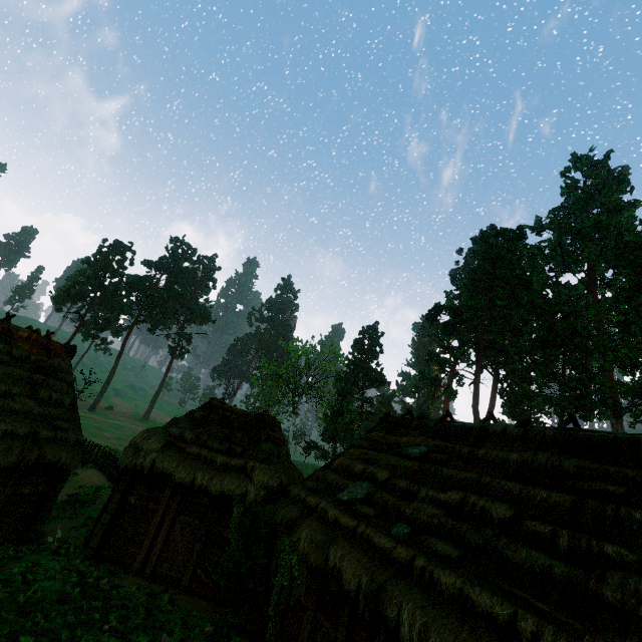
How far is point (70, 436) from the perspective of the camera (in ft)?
46.3

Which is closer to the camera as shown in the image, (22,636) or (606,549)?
(606,549)

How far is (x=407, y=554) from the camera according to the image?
655 centimetres

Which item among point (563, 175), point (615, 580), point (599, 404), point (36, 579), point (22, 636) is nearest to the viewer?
point (615, 580)

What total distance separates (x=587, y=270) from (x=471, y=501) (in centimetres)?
5165

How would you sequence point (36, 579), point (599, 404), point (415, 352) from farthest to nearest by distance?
point (415, 352) > point (599, 404) > point (36, 579)

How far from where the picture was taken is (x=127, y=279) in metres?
56.6

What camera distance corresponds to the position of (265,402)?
61.2 meters

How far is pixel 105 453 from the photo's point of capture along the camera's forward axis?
74.9ft

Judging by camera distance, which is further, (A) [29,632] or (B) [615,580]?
(A) [29,632]

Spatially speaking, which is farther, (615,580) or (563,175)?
(563,175)

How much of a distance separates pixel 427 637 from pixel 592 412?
31.1 m

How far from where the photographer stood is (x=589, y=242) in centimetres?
4041

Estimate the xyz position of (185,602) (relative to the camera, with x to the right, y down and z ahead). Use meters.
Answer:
(-4.45, 9.21, 10.51)

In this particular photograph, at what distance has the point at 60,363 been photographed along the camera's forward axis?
15.9 metres

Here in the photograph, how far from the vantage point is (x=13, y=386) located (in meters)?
12.9

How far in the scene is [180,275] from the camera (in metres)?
65.4

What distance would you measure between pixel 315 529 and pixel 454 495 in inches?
155

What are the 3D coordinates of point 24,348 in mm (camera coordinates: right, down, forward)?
(-13433, 1250, 14547)

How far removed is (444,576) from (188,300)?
6533cm

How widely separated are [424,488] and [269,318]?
7171cm

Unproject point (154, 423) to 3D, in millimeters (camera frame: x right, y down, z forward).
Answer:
(-31920, 19769, 61719)

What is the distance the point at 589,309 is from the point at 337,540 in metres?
44.6
